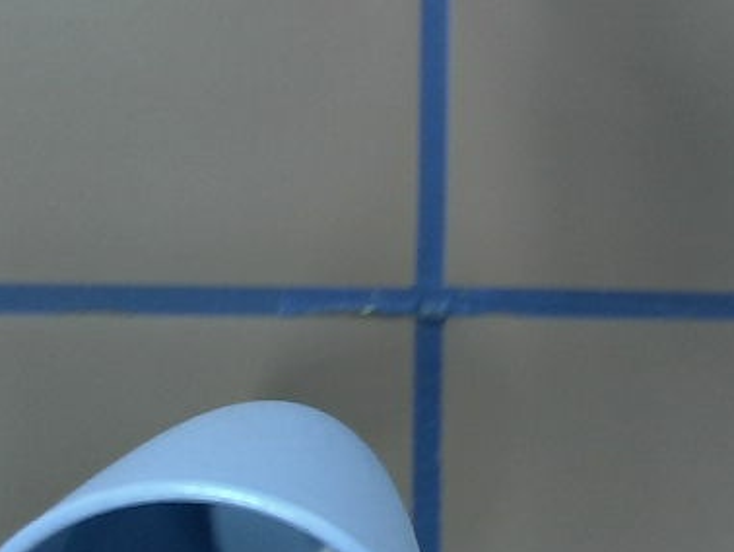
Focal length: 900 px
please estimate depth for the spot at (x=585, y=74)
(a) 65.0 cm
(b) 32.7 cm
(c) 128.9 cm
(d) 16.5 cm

b

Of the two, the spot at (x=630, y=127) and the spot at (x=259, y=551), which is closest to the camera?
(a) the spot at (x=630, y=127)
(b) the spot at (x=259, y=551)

b

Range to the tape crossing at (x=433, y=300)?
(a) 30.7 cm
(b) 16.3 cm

a

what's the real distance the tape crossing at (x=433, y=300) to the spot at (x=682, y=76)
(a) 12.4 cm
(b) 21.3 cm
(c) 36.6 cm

a

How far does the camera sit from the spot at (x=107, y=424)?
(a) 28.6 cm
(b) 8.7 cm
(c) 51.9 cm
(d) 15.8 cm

a

